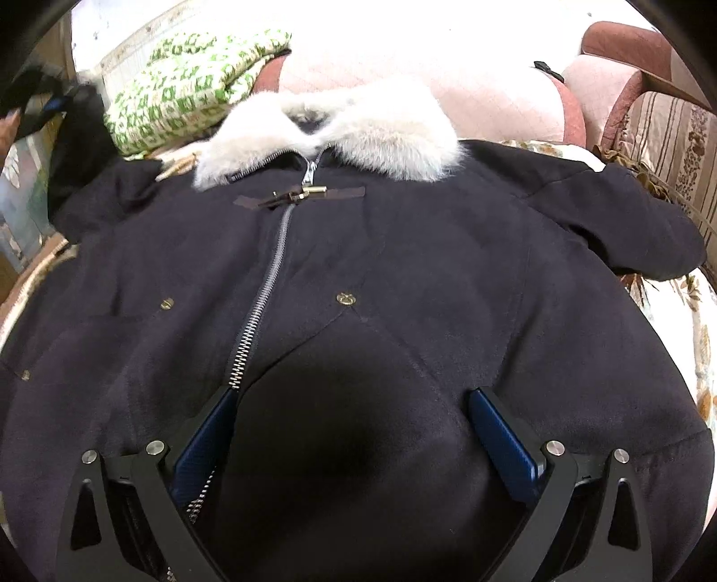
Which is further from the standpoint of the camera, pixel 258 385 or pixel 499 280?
pixel 499 280

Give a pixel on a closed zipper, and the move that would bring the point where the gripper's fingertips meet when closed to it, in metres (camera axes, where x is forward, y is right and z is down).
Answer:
(265,291), offset (0.026, -0.054, -0.046)

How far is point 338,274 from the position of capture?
152mm

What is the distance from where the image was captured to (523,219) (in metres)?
0.18

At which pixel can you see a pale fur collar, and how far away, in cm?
[331, 130], 27.2 cm

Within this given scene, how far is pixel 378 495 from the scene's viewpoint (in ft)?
0.26

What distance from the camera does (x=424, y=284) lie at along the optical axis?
0.14 metres

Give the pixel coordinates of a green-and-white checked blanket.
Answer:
(192,76)

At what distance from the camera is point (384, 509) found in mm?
75

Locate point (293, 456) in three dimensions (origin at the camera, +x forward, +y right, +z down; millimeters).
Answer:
(86, -22, 53)

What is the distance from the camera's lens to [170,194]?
0.899 feet

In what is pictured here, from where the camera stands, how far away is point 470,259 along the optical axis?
15.4 cm

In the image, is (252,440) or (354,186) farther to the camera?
(354,186)

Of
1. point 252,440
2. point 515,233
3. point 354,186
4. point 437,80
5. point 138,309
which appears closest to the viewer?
point 252,440

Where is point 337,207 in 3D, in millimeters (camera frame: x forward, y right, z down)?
(216, -14, -82)

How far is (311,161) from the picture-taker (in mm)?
280

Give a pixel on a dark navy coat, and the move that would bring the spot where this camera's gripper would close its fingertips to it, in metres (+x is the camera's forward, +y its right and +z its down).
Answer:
(403,277), offset (0.017, 0.025, -0.053)

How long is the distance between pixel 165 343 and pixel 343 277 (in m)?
0.10

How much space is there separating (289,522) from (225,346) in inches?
3.45

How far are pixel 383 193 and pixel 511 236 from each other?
0.12 meters

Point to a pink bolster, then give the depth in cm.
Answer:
[448, 80], 38.1 cm

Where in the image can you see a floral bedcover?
[690,323]

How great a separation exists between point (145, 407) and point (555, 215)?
11.74 inches
